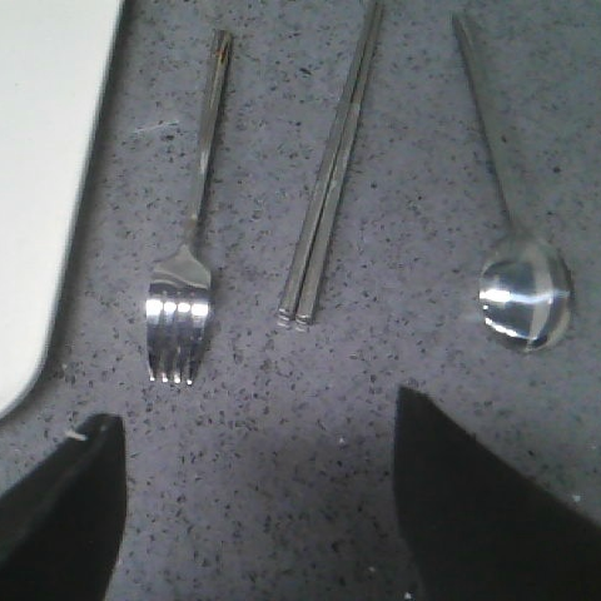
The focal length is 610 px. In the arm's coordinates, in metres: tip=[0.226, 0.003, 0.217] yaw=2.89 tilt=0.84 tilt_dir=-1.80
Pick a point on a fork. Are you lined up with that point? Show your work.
Fork: pixel (178, 297)
Where the gripper would land, going straight down: (275, 525)
Error right in the image ≈ -0.036 m
Error up in the image ≈ 0.084 m
Image right, in the arm's axes = (cos(yaw), sin(yaw)) = (cos(2.89), sin(2.89)) = (-0.969, 0.249)
Image up, in the arm's axes = (-sin(yaw), cos(yaw)) = (-0.249, -0.969)
Move = error right * image right + error up * image up = -0.036 * (-0.969, 0.249) + 0.084 * (-0.249, -0.969) = (0.014, -0.090) m
New position = tip + move = (0.226, 0.003) + (0.014, -0.090) = (0.240, -0.087) m
Distance to move = sqrt(0.014^2 + (-0.090)^2) = 0.091 m
Lined up (within 0.02 m)? 0.091 >= 0.02, so no
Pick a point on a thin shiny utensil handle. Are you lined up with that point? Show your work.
Thin shiny utensil handle: pixel (220, 49)
Where the gripper would land, going straight down: (275, 525)
Error right in the image ≈ -0.021 m
Error up in the image ≈ 0.224 m
Image right, in the arm's axes = (cos(yaw), sin(yaw)) = (cos(2.89), sin(2.89)) = (-0.969, 0.249)
Image up, in the arm's axes = (-sin(yaw), cos(yaw)) = (-0.249, -0.969)
Move = error right * image right + error up * image up = -0.021 * (-0.969, 0.249) + 0.224 * (-0.249, -0.969) = (-0.035, -0.222) m
New position = tip + move = (0.226, 0.003) + (-0.035, -0.222) = (0.191, -0.219) m
Distance to move = sqrt((-0.035)^2 + (-0.222)^2) = 0.225 m
Lined up (within 0.02 m)? 0.225 >= 0.02, so no
